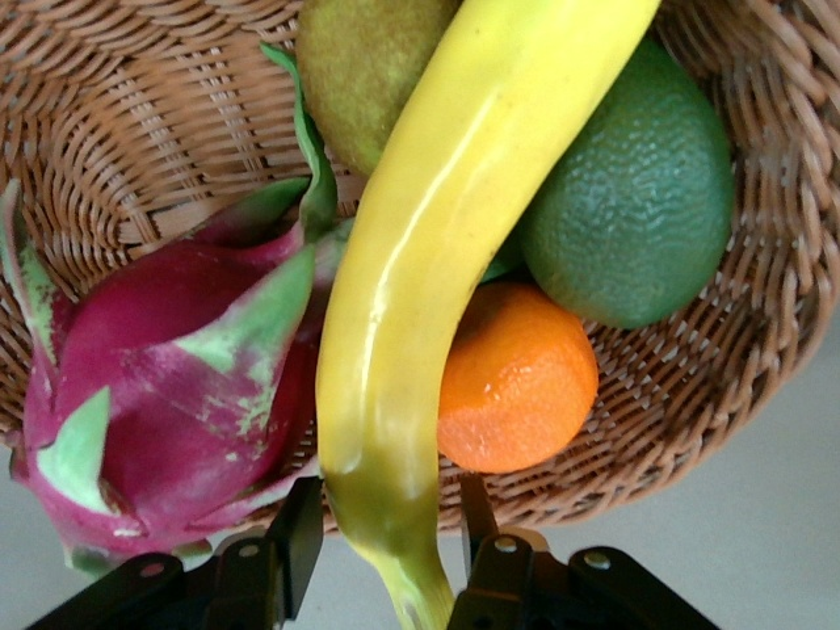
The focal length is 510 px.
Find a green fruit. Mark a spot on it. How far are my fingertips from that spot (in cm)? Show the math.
Where the fingertips would meet: pixel (389, 502), depth: about 16.4 cm
Green fruit: pixel (622, 232), depth: about 13.4 cm
Forward = object depth - fingertip depth = 13.4 - 16.4 = -3.0 cm
Right of the fingertips: about 6.4 cm
Down from the fingertips: about -8.2 cm
Distance = sqrt(forward^2 + right^2 + down^2) = sqrt((-3.0)^2 + 6.4^2 + (-8.2)^2) = 10.8 cm
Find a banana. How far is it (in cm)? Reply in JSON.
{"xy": [517, 75], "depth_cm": 9.9}
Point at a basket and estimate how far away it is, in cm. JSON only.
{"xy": [147, 108], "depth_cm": 20.2}
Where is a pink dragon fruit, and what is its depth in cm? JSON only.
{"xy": [171, 410], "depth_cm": 15.3}
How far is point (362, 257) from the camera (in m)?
0.114
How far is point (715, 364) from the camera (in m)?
0.168
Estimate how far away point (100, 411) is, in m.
0.136
